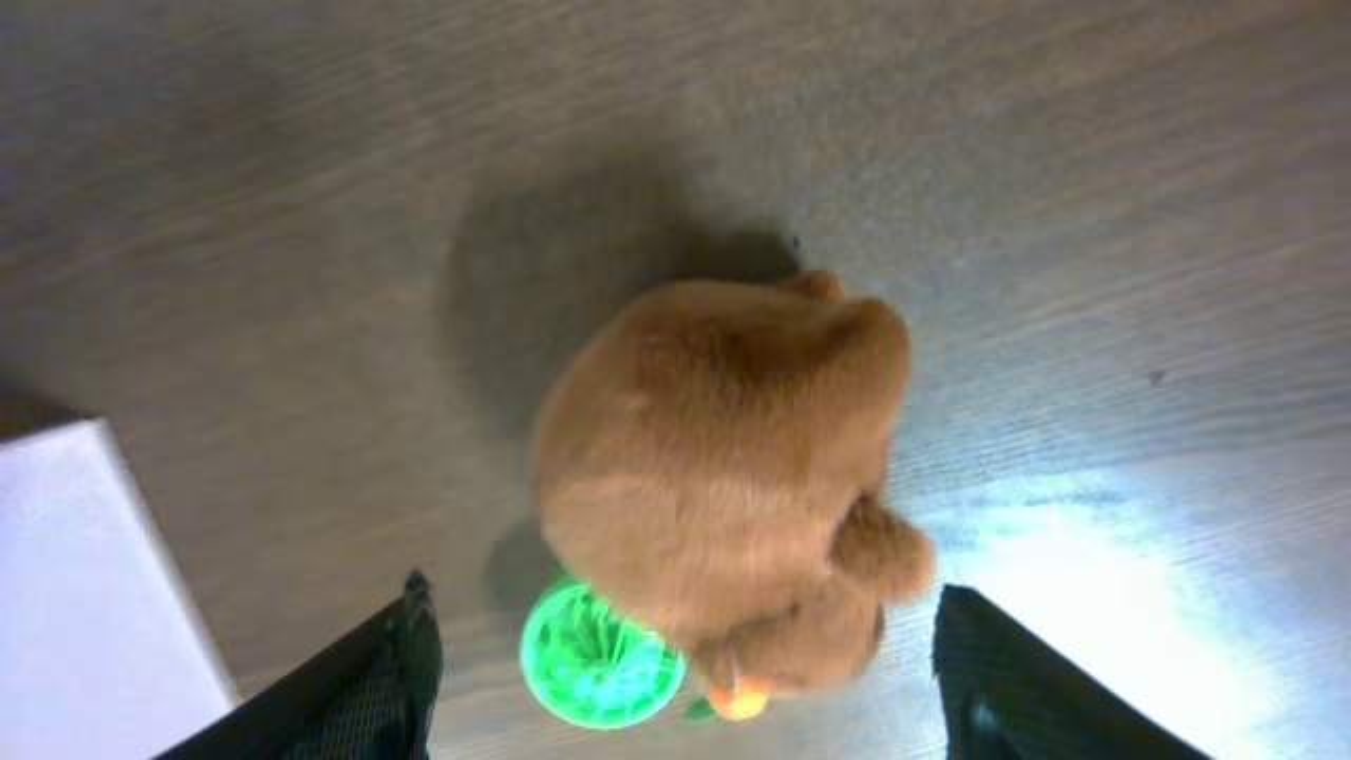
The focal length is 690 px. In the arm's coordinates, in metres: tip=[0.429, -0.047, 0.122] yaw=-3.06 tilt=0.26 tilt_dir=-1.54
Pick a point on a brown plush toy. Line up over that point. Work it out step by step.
Brown plush toy: at (720, 412)
Going straight down, the gripper lands at: (666, 492)
Error right in the image ≈ 0.012 m
Error up in the image ≈ 0.018 m
Image right, in the arm's axes = (cos(yaw), sin(yaw)) = (cos(-3.06), sin(-3.06)) = (-0.997, -0.082)
Image up, in the arm's axes = (-sin(yaw), cos(yaw)) = (0.082, -0.997)
Move = error right * image right + error up * image up = 0.012 * (-0.997, -0.082) + 0.018 * (0.082, -0.997) = (-0.010, -0.019) m
Goal = tip + move = (0.429, -0.047) + (-0.010, -0.019) = (0.419, -0.066) m
Distance to move = sqrt((-0.010)^2 + (-0.019)^2) = 0.021 m
Lined up before moving (within 0.02 m)? 0.021 >= 0.02, so no
